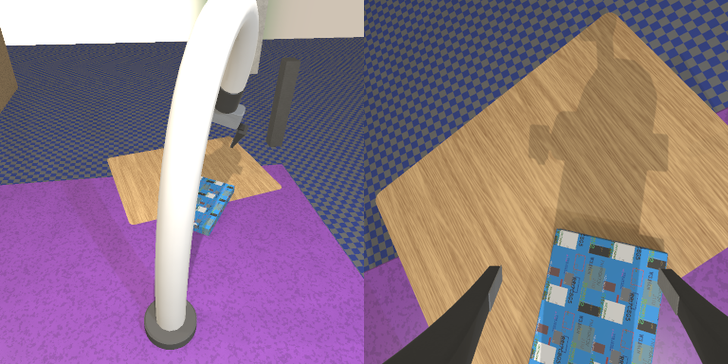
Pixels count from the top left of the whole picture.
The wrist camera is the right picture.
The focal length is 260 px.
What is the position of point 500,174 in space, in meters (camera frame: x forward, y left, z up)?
(0.340, 0.058, 0.009)

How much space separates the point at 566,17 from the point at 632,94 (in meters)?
1.055

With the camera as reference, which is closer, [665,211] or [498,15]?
[665,211]

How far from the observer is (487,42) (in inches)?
49.43

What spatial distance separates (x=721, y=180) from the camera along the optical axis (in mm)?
266

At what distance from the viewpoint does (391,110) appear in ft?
4.417

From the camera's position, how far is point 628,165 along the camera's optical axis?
295 millimetres

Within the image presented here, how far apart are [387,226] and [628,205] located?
0.327m

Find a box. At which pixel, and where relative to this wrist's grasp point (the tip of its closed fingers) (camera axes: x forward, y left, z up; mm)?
[599,302], offset (112, -34, -69)

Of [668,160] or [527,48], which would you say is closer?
[668,160]

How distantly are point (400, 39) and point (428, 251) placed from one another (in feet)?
4.922

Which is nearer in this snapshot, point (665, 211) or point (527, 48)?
point (665, 211)

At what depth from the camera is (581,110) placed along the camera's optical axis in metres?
0.324

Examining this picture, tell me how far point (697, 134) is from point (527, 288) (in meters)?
0.259

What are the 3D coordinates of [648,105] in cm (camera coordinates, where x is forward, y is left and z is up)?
(30.2, -12.0, 9.0)

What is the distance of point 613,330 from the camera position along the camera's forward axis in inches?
9.84

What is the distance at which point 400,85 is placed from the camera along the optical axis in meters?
1.361

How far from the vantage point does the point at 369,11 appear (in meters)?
1.532
